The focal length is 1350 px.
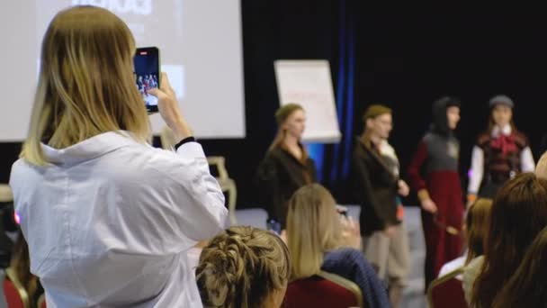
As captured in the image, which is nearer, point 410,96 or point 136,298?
point 136,298

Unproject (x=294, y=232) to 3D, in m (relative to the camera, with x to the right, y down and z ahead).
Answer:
(0.07, 0.27, 4.72)

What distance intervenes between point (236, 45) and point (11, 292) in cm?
547

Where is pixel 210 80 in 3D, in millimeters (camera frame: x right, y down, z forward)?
(-447, -524, 9685)

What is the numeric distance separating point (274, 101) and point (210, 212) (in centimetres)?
1163

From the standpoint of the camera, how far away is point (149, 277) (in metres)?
2.11

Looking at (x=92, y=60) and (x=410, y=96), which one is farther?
(x=410, y=96)

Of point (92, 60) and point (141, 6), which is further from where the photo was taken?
point (141, 6)

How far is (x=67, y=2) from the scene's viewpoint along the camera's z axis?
26.9ft

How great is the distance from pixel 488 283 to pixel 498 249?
3.1 inches

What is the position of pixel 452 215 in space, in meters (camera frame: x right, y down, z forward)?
(1.19, 0.41, 8.95)

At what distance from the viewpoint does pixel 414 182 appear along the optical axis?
890 cm

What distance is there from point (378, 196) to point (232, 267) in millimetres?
5333

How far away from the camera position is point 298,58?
13.8 meters

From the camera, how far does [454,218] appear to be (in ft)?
29.4

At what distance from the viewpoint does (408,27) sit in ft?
47.1

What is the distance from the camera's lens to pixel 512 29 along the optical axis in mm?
13958

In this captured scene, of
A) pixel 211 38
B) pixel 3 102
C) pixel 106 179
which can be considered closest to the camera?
pixel 106 179

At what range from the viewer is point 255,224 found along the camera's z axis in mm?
11015

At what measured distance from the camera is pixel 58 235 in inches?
82.6

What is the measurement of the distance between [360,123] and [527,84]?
6.08 ft

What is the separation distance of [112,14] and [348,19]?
12.3 meters

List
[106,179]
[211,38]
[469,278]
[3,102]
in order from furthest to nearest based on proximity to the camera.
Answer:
[211,38] → [3,102] → [469,278] → [106,179]
